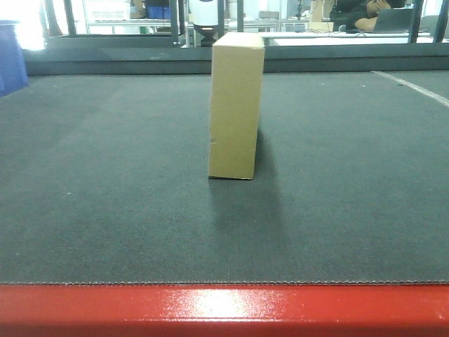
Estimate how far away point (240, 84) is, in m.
0.36
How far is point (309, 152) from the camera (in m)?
0.50
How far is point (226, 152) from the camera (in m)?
0.40
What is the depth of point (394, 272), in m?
0.26
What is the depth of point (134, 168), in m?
0.46
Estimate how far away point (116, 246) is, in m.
0.30
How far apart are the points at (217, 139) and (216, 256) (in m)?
0.15
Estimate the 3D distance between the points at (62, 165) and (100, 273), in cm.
25.8
